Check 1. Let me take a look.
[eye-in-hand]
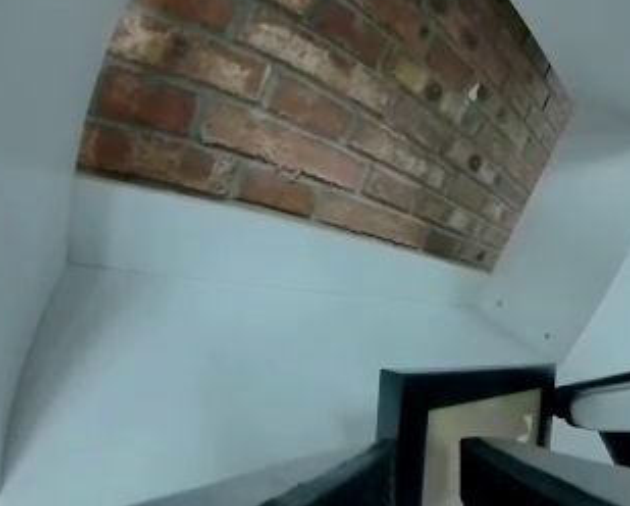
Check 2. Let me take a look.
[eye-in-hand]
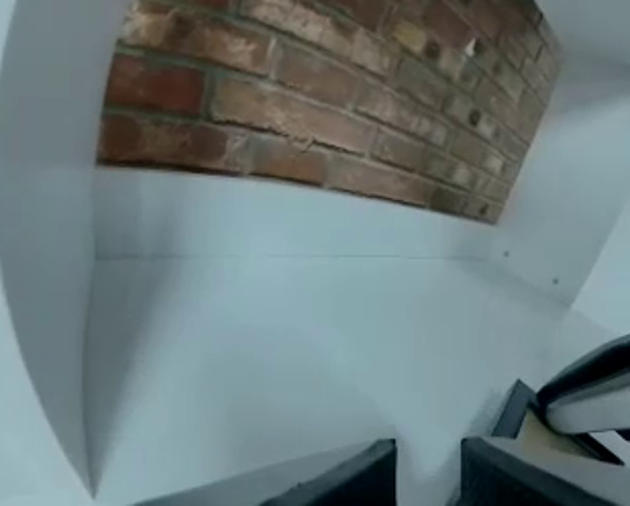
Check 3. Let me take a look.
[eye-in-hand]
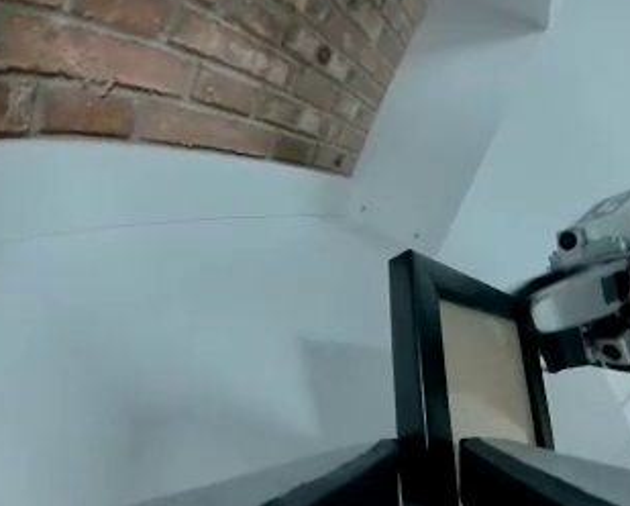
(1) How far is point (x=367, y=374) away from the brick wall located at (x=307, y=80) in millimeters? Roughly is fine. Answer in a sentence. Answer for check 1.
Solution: The distance of point (x=367, y=374) from the brick wall located at (x=307, y=80) is about 367 mm.
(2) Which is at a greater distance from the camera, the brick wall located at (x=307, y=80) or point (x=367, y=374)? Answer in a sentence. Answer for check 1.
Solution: Of the brick wall located at (x=307, y=80) and point (x=367, y=374), the one sitting further away is the brick wall located at (x=307, y=80).
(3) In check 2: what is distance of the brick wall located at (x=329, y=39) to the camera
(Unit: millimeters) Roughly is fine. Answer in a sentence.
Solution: The camera sees the brick wall located at (x=329, y=39) at a depth of 388 mm.
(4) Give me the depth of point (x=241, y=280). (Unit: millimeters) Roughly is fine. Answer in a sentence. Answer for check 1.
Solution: Point (x=241, y=280) is at a depth of 380 mm.
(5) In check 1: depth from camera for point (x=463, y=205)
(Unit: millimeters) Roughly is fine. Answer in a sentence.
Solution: As far as I can tell, point (x=463, y=205) is 609 mm from the camera.
